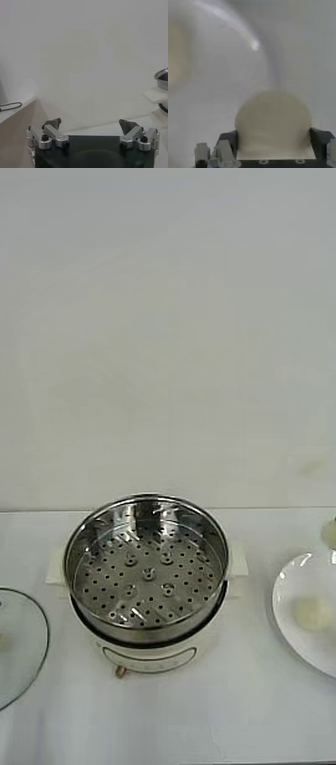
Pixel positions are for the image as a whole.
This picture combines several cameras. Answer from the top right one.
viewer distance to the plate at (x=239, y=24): 31 cm
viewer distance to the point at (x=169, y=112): 30 cm
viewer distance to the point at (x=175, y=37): 30 cm
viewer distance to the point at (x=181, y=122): 31 cm
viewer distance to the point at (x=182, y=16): 29 cm
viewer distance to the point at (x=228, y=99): 33 cm
